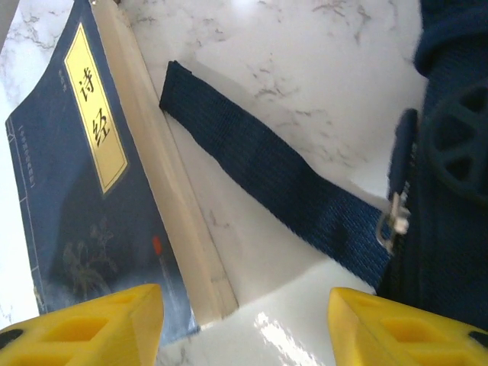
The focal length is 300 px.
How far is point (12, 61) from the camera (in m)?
0.249
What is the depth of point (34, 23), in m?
0.236
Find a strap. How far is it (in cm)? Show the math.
Position in the image: (331, 219)
Opposite edges: (254, 198), (292, 148)
Size in the image = sqrt((292 - 254)^2 + (198 - 148)^2) = 63 px
Actual size: about 2.4 cm
Depth = focal length * actual size / size in the image = 300 * 2.4 / 63 = 11.4 cm
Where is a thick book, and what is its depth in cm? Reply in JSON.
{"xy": [114, 223], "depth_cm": 14.8}
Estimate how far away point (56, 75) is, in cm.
18.6
